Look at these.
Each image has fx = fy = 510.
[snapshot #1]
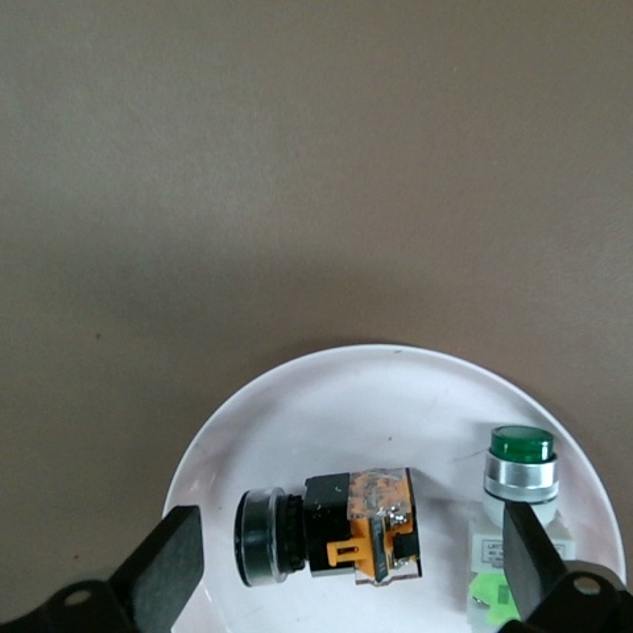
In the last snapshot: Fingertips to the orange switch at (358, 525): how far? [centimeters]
The straight-line distance between the gripper tips and the orange switch at (358, 525) is 2.4 centimeters.
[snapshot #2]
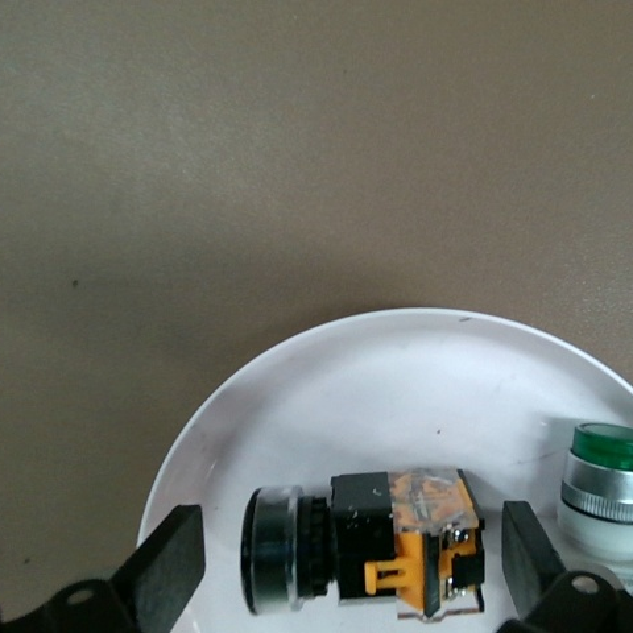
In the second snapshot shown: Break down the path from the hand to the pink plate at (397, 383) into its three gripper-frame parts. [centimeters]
The move that takes the tool tip to the pink plate at (397, 383), in its own frame, is 1.4 centimeters right, 4.1 centimeters up and 0.9 centimeters forward.
